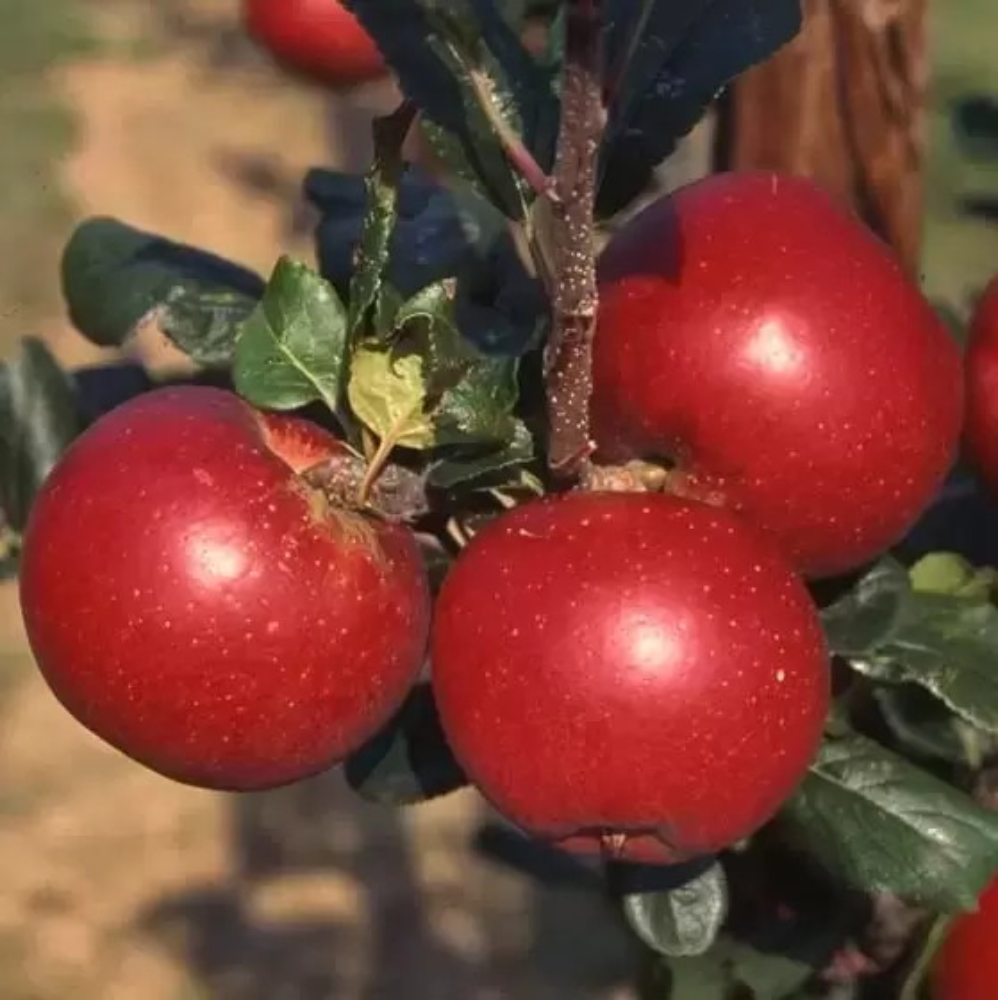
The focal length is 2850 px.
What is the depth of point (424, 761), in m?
0.597
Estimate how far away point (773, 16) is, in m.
0.511
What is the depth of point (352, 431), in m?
0.524
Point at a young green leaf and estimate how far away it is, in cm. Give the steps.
Location: (154, 290)
Edge pixels: (63, 263), (245, 316)
Span in the image = √((245 - 63)² + (316 - 263)²) = 190 px
Actual span ≈ 4.3 cm
Depth = focal length × actual span / span in the image = 2850 × 4.3 / 190 = 64.5 cm
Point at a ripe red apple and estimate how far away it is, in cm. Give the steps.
Location: (218, 595)
Edge pixels: (65, 459), (372, 731)
Span in the image = √((372 - 65)² + (731 - 459)²) = 410 px
Actual span ≈ 7.1 cm
Depth = focal length × actual span / span in the image = 2850 × 7.1 / 410 = 49.4 cm
